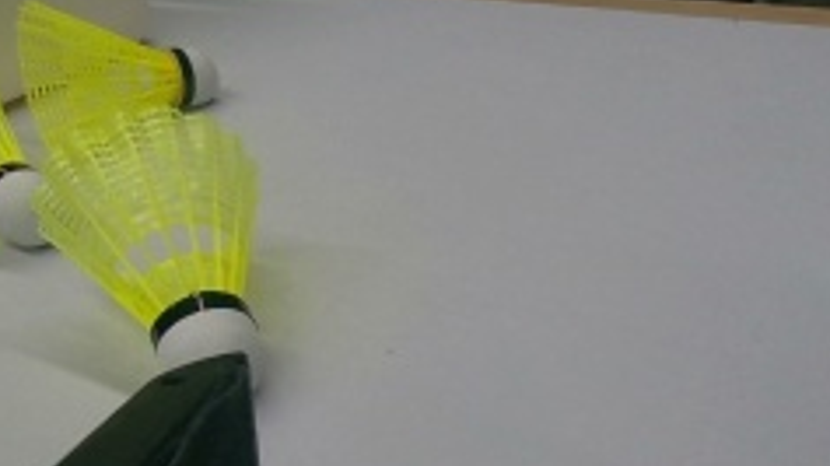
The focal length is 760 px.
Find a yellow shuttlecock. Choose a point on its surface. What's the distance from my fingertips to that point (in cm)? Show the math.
Where the fingertips would meet: at (538, 387), depth ≈ 11.2 cm
Yellow shuttlecock: at (148, 204), depth ≈ 20.4 cm
Forward = object depth - fingertip depth = 20.4 - 11.2 = 9.2 cm
Right of the fingertips ≈ -9.7 cm
Down from the fingertips ≈ -4.3 cm
Distance = √(forward² + right² + down²) = √(9.2² + (-9.7)² + (-4.3)²) = 14.0 cm
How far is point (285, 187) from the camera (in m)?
0.300
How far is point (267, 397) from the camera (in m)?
0.208
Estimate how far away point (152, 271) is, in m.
0.201
